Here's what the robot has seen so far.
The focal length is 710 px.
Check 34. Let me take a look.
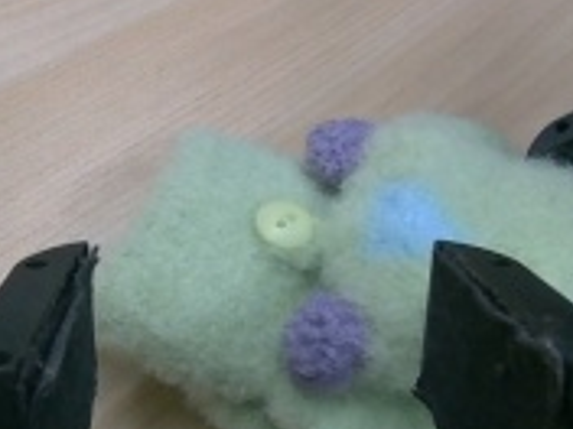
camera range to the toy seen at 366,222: 13.3 cm.
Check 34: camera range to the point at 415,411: 13.2 cm.
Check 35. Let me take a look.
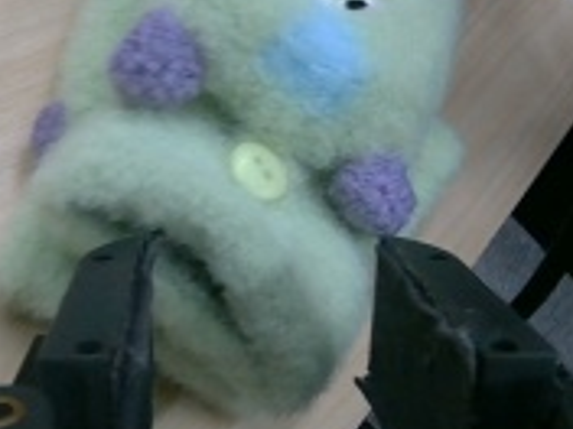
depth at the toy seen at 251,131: 12.7 cm.
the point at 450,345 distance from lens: 7.8 cm.
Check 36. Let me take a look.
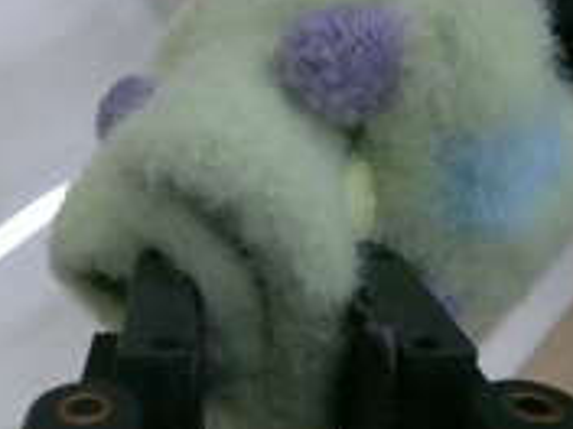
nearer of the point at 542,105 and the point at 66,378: The point at 542,105.
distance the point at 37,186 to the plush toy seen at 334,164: 14.8 cm.
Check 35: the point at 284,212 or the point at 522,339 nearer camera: The point at 522,339.
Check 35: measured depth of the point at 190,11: 12.3 cm.
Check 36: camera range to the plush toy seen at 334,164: 9.4 cm.
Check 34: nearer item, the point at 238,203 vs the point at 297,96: The point at 238,203.
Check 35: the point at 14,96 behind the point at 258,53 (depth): 2.0 cm.
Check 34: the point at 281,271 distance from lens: 13.5 cm.
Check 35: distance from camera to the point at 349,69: 13.3 cm.
